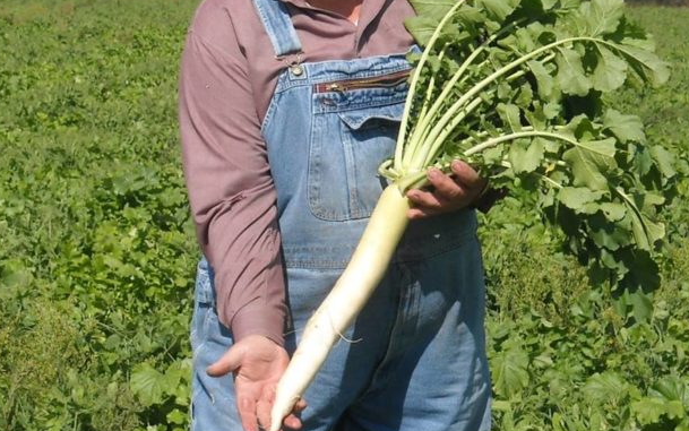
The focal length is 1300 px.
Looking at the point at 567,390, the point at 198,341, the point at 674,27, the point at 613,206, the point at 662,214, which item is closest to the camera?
the point at 613,206

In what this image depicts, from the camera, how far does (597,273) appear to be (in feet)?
9.93

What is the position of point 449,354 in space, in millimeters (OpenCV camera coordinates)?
(263, 347, 3238)

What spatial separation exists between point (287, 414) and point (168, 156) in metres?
7.61

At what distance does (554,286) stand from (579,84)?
356 centimetres

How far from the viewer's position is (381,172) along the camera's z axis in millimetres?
2960

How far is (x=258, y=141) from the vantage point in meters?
3.02

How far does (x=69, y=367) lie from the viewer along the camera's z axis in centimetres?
541

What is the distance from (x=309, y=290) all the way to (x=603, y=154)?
2.61 ft

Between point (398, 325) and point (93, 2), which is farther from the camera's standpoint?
point (93, 2)

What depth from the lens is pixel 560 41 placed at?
2.92 metres

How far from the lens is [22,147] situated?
10.6 meters

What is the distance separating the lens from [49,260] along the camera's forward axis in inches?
275

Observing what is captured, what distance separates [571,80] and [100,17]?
27.4m

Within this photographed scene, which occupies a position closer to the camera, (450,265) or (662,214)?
(450,265)

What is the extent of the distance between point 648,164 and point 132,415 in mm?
2638

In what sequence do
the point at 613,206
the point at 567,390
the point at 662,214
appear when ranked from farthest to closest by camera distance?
the point at 662,214, the point at 567,390, the point at 613,206

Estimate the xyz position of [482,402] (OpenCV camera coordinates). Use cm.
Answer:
(36, 48, 336)

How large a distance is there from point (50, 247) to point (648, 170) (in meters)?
4.71

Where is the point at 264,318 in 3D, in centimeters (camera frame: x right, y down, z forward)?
(-18, 24, 299)

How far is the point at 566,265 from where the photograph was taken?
664cm

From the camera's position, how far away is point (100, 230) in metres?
7.10

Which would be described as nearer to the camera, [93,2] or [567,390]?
[567,390]
